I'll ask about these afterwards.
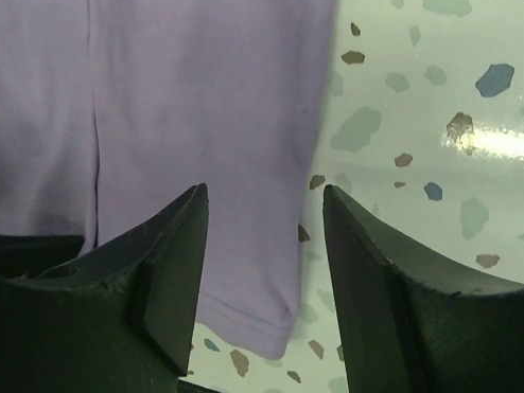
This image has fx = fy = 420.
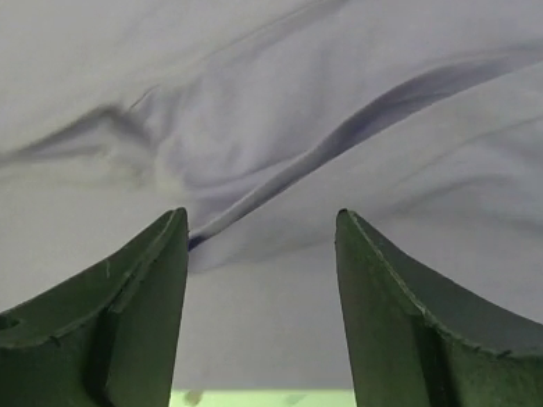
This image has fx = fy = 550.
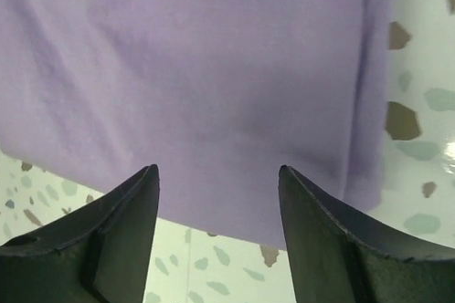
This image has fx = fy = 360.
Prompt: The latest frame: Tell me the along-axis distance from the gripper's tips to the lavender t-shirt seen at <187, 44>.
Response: 0.078 m

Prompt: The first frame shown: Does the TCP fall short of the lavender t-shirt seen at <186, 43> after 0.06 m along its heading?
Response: Yes

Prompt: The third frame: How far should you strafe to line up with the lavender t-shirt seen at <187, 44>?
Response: Left by 0.017 m

